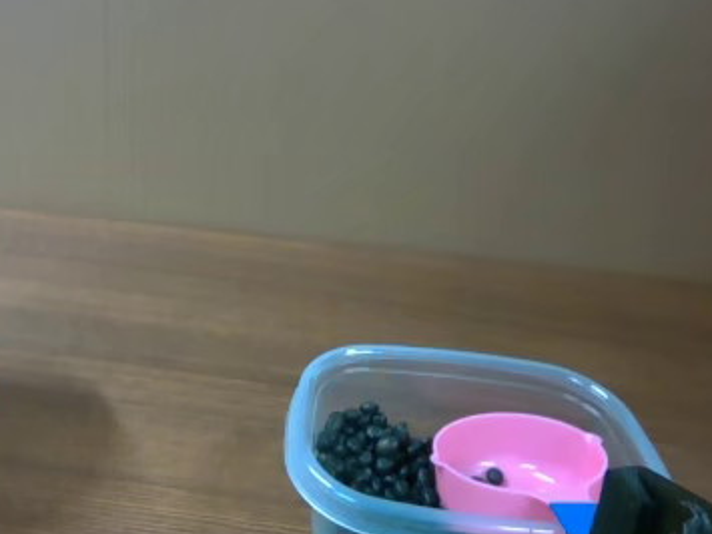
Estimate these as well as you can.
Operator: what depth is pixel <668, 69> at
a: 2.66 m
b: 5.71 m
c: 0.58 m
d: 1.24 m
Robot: c
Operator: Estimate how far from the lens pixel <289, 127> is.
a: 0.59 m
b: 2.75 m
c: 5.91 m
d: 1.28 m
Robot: a
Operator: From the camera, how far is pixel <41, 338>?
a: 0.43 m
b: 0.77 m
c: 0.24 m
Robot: a
